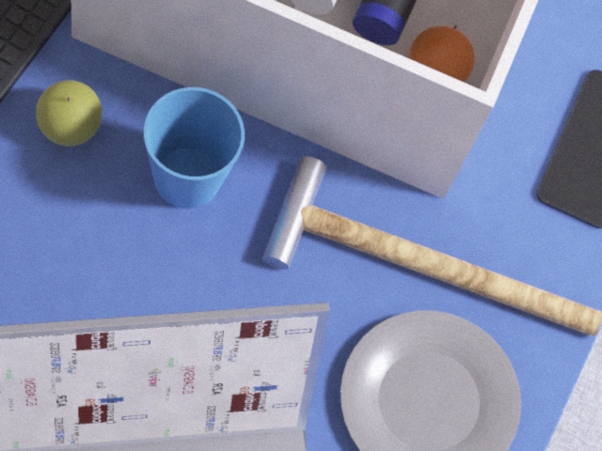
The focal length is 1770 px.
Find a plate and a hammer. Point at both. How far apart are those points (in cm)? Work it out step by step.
Plate: at (430, 387), depth: about 165.4 cm
Hammer: at (408, 255), depth: about 167.6 cm
Difference in the image plane: about 12.5 cm
Depth difference = 167.6 - 165.4 = 2.2 cm
Total distance = sqrt(difference in the image plane^2 + depth difference^2) = sqrt(12.5^2 + 2.2^2) = 12.7 cm
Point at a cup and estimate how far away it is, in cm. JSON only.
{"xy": [192, 145], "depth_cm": 170.4}
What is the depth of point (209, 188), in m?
1.630
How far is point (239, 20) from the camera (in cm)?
156.9
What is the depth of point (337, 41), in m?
1.532
